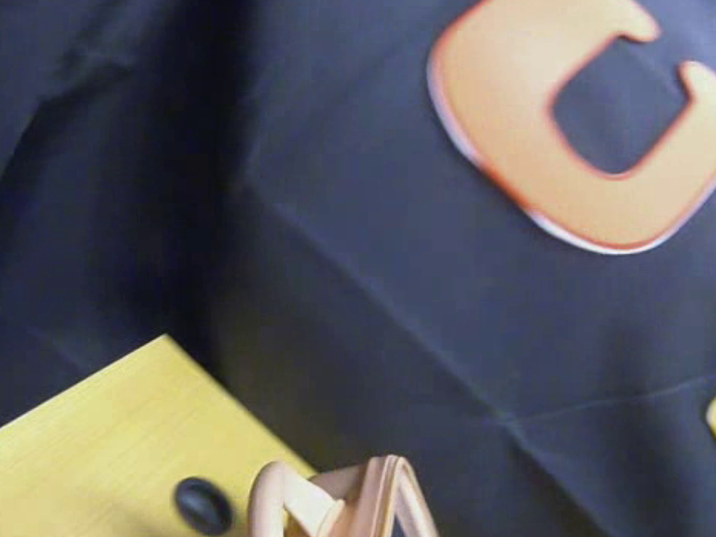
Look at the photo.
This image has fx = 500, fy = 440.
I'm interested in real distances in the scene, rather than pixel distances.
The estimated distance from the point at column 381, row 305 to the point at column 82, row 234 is 274 millimeters.
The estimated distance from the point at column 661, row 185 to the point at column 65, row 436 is 488 millimeters.
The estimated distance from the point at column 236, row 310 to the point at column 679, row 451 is 444 millimeters.
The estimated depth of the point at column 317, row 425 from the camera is 415 millimeters.
